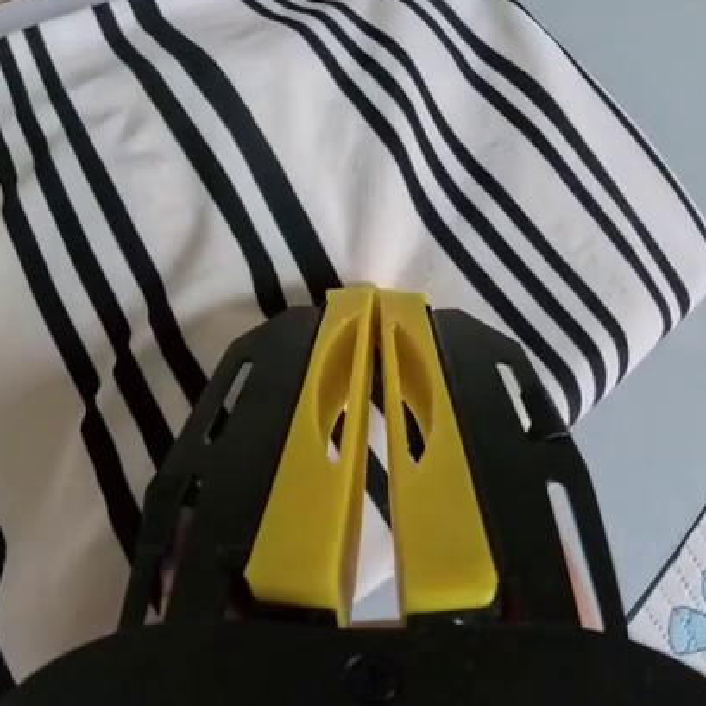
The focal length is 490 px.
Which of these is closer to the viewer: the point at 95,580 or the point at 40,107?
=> the point at 95,580
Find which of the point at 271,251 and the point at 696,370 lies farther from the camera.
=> the point at 696,370
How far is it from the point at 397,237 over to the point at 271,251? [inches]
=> 2.4 inches
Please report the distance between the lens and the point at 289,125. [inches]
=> 8.9 inches
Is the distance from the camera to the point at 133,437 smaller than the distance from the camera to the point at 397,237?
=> yep
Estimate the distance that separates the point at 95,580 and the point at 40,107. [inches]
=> 9.2 inches
